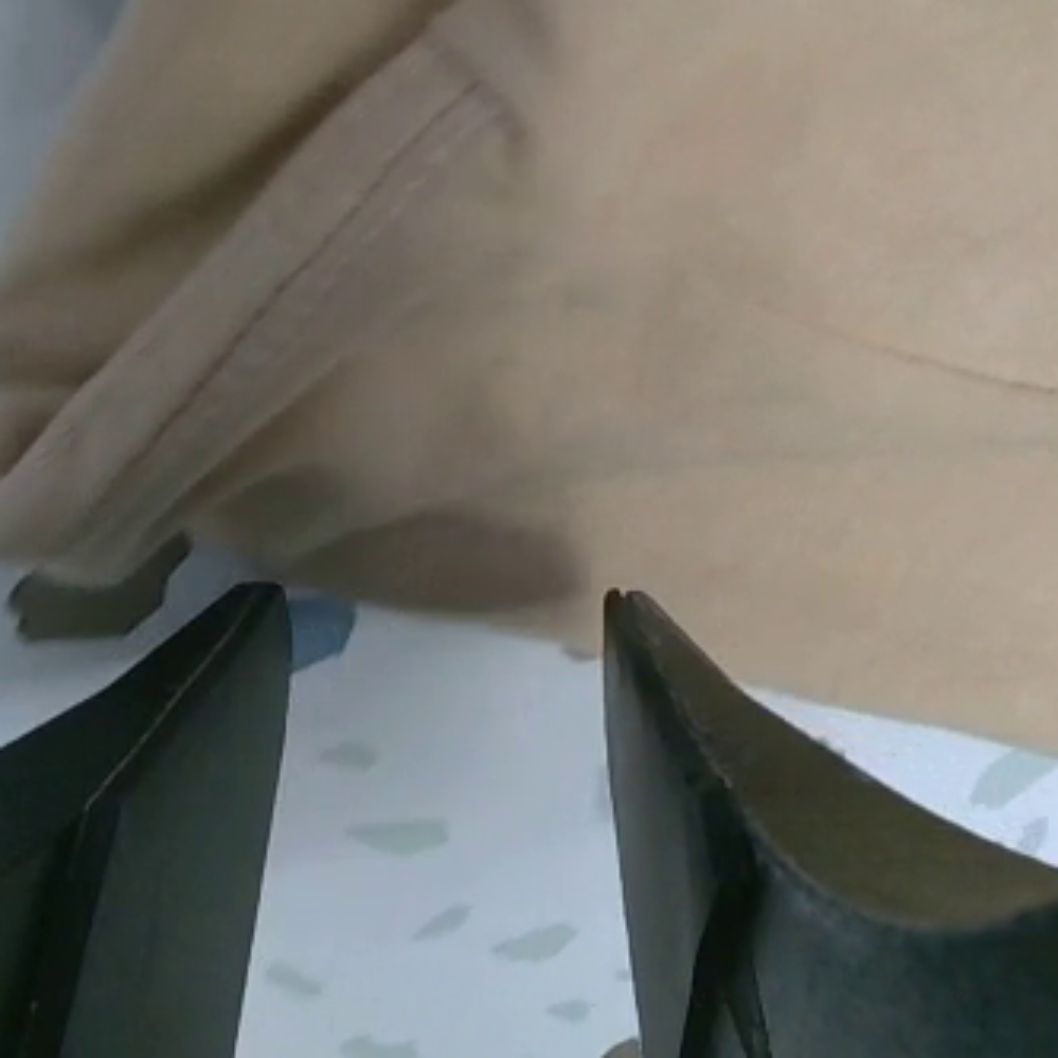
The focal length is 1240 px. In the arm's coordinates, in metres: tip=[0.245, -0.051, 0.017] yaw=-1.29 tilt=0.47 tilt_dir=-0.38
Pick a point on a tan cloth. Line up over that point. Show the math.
Tan cloth: pixel (725, 278)
Where the gripper would land: (423, 571)
Error right in the picture ≈ 0.038 m
Error up in the picture ≈ 0.036 m
Picture right, in the arm's axes = (cos(yaw), sin(yaw)) = (cos(-1.29), sin(-1.29)) = (0.277, -0.961)
Picture up, in the arm's axes = (-sin(yaw), cos(yaw)) = (0.961, 0.277)
Move = error right * picture right + error up * picture up = 0.038 * (0.277, -0.961) + 0.036 * (0.961, 0.277) = (0.045, -0.027) m
Goal = tip + move = (0.245, -0.051) + (0.045, -0.027) = (0.290, -0.078) m
Length of the move = sqrt(0.045^2 + (-0.027)^2) = 0.052 m
Already lined up (within 0.02 m)? 0.052 >= 0.02, so no
